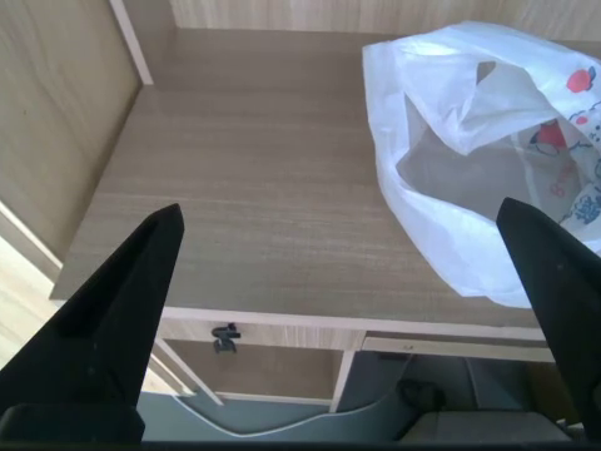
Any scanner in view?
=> No.
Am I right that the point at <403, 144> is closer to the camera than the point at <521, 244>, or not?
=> No.
